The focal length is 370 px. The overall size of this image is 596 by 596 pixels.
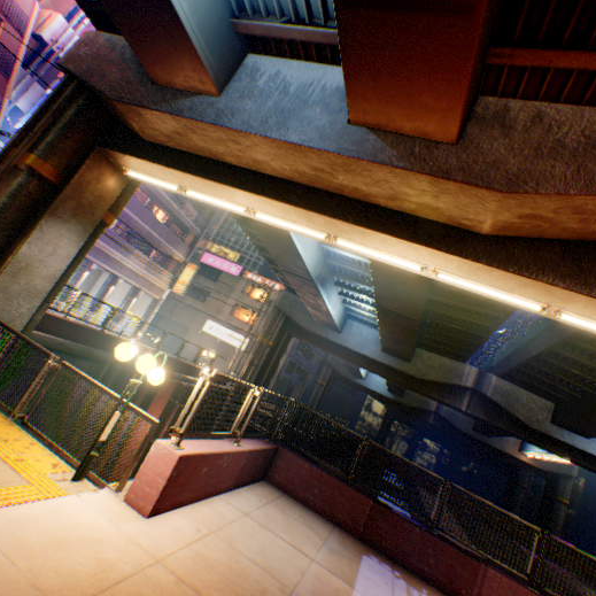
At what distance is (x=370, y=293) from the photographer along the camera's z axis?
847 inches

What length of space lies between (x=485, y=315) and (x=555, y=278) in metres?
11.9

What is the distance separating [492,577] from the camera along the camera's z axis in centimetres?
867

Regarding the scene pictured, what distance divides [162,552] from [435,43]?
308 inches

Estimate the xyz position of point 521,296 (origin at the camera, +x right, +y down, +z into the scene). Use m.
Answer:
(4.62, -0.05, 7.48)

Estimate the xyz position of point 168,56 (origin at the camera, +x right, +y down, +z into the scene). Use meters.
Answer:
(-2.89, -5.41, 7.93)

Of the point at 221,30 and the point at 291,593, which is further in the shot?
the point at 221,30

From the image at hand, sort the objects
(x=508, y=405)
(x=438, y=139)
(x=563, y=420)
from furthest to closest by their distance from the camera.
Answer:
(x=508, y=405), (x=563, y=420), (x=438, y=139)

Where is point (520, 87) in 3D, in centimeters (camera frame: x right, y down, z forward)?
(418, -395, 655)

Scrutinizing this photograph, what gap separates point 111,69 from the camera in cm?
969

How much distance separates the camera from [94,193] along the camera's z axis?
37.2 ft

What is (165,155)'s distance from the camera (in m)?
10.1

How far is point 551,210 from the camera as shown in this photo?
610cm

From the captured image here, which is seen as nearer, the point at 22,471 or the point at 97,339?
the point at 22,471

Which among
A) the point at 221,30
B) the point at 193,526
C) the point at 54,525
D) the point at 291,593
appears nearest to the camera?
the point at 54,525

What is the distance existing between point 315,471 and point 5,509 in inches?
291

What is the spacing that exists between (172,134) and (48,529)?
28.0 feet

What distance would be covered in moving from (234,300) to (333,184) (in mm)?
38388

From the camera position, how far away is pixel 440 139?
6.56m

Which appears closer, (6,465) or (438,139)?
(6,465)

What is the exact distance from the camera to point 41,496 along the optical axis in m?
4.82

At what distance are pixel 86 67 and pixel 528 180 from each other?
1151 centimetres

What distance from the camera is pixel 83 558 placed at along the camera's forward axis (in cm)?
417
